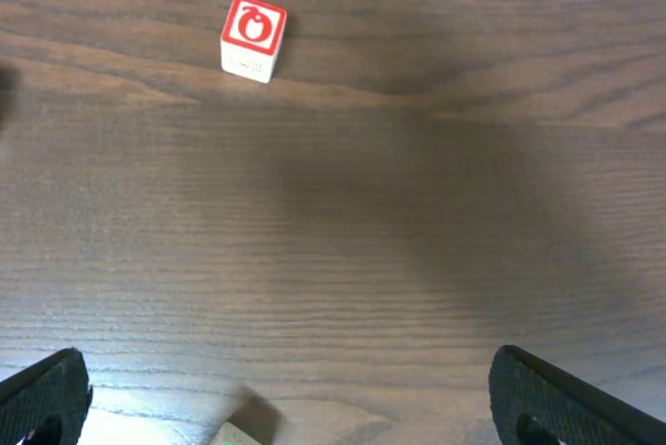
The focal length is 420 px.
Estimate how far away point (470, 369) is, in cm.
23.8
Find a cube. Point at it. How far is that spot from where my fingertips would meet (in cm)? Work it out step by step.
Where the fingertips would meet: pixel (282, 381), depth: about 9.5 cm
Cube: pixel (254, 26), depth: about 22.1 cm
Forward = object depth - fingertip depth = 22.1 - 9.5 = 12.6 cm
Right of the fingertips: about -1.5 cm
Down from the fingertips: about -14.3 cm
Distance = sqrt(forward^2 + right^2 + down^2) = sqrt(12.6^2 + (-1.5)^2 + (-14.3)^2) = 19.1 cm
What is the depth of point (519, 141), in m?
0.263
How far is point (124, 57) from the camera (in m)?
0.241
